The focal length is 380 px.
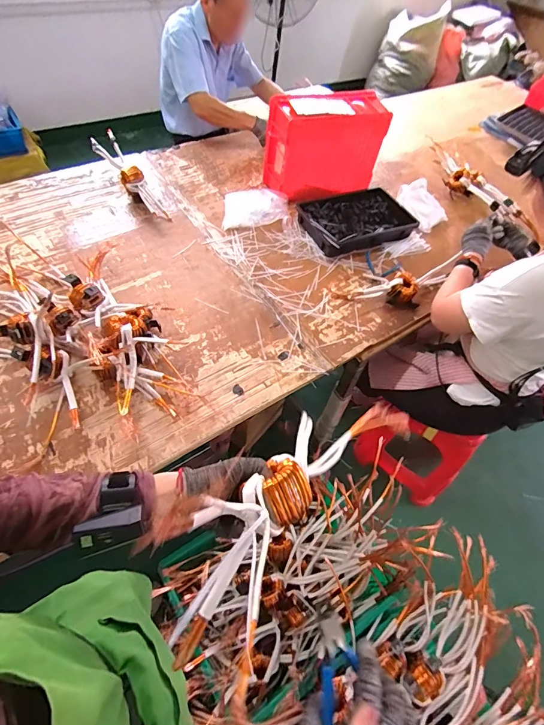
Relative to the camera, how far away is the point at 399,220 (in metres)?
1.329

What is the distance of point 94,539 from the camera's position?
0.375 metres

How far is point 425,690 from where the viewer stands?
84.9cm

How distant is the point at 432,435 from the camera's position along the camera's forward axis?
1.254 meters

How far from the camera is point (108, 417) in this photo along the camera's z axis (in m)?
0.838

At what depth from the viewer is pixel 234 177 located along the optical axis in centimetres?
145.2

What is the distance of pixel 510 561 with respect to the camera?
1.609 meters

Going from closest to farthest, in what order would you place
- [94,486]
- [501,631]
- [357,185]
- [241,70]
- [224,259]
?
[94,486] → [501,631] → [224,259] → [357,185] → [241,70]

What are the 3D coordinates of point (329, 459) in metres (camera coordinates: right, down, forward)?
(0.088, 0.148, 0.578)

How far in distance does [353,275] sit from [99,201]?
35.14 inches

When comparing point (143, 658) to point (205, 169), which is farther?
point (205, 169)

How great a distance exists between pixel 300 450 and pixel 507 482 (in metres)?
1.553

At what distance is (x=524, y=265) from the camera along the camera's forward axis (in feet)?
2.805

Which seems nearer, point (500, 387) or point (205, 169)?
point (500, 387)

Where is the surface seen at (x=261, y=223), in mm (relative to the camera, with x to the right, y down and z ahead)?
(-35, -469, 1269)

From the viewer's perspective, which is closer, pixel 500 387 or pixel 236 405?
pixel 236 405

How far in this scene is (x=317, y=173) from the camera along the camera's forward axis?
4.347ft

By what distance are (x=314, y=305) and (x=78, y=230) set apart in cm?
78.5

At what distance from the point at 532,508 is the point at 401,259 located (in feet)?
4.166

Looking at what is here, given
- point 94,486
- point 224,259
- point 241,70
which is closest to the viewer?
point 94,486

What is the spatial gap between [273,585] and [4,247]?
1.211 metres

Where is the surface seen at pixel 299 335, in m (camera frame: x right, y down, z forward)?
(0.075, -0.074, 1.018)

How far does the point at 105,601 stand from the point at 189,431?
37.0 centimetres
